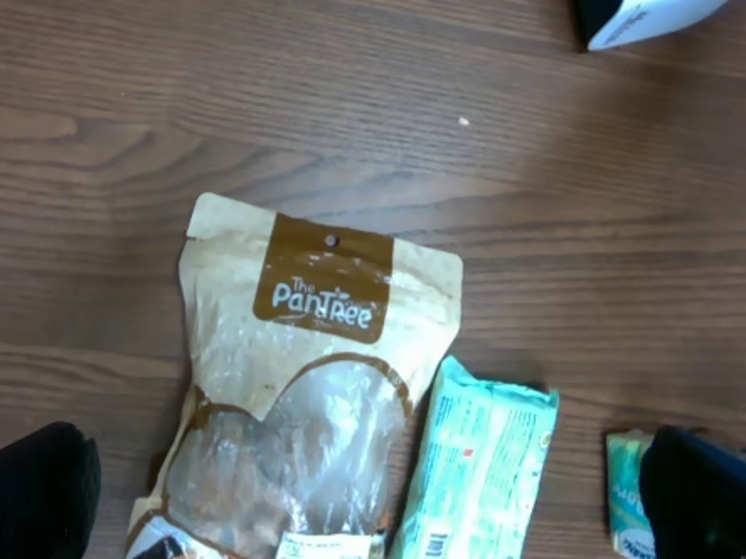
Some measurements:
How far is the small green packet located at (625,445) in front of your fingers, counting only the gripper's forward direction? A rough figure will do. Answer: 0.18 m
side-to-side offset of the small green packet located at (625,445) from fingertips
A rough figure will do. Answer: 0.17 m right
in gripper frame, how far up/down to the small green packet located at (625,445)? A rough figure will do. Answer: 0.18 m down
